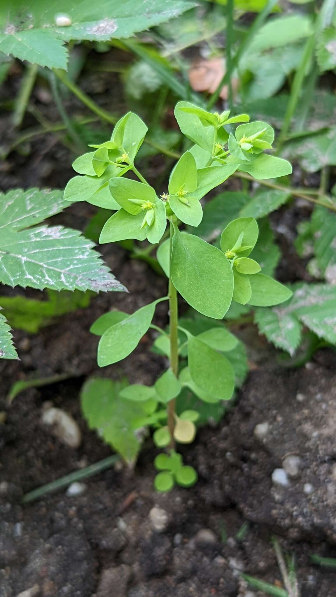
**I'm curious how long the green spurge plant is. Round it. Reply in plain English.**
Estimated 0.10 metres.

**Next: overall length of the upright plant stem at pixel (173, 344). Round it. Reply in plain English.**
0.07 metres, roughly.

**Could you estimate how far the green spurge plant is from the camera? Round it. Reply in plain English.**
It's roughly 0.15 metres from the lens.

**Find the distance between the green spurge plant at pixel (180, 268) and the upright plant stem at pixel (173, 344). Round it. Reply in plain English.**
It's about 0.04 metres.

